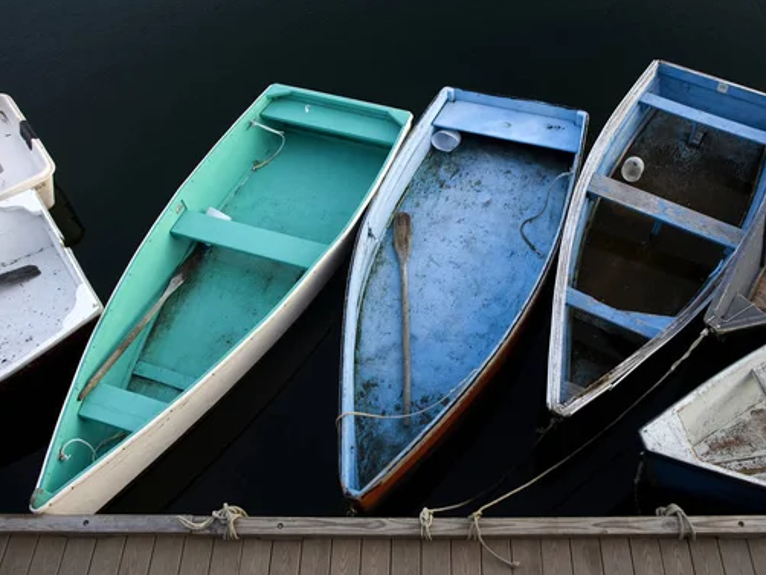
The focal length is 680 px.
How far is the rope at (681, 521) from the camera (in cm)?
460.9
